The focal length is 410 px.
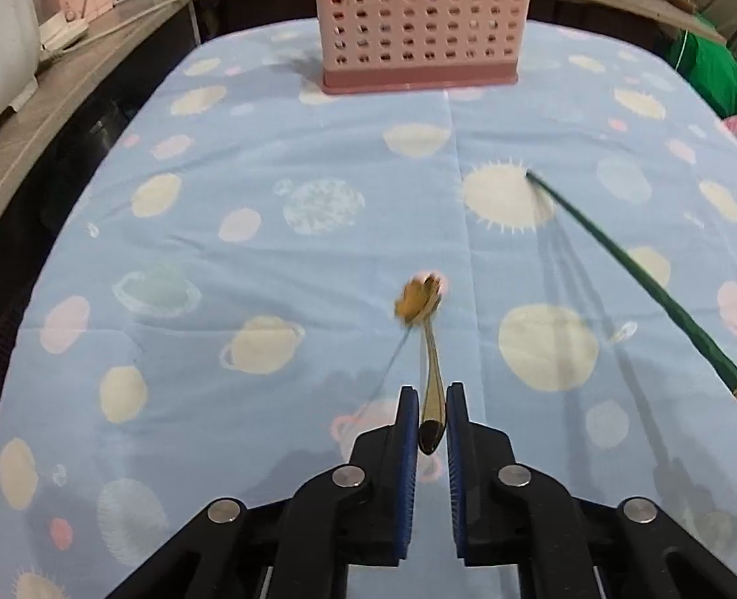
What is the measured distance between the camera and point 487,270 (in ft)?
0.716

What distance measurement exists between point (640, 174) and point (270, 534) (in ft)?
1.065

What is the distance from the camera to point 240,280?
228 mm

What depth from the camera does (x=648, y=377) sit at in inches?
6.87

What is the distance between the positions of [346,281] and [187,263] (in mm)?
104

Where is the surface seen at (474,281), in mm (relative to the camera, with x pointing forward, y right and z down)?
(216, 57, -10)

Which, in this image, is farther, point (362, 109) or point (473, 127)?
point (362, 109)

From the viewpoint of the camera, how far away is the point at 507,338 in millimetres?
196

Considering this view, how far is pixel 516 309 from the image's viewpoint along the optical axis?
20.4 centimetres

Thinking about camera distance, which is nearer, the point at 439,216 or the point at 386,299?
the point at 386,299

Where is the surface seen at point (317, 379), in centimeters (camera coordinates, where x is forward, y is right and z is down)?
(19.3, -2.5, 3.8)

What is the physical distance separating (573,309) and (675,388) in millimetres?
74

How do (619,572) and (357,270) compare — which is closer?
(619,572)

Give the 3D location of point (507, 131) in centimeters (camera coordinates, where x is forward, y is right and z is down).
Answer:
(28.3, 10.4, -13.0)

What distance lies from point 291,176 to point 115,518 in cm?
23.8

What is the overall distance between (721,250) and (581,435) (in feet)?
0.620

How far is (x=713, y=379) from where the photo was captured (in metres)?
0.166

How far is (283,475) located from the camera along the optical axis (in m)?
0.170

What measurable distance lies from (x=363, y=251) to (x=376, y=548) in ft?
0.593

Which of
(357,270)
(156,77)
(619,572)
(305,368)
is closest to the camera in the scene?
(619,572)

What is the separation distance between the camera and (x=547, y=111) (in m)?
0.299

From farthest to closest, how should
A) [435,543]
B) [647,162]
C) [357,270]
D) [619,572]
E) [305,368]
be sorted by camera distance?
[647,162] > [357,270] > [305,368] > [435,543] > [619,572]

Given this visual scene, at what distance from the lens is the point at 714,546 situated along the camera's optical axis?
0.392ft
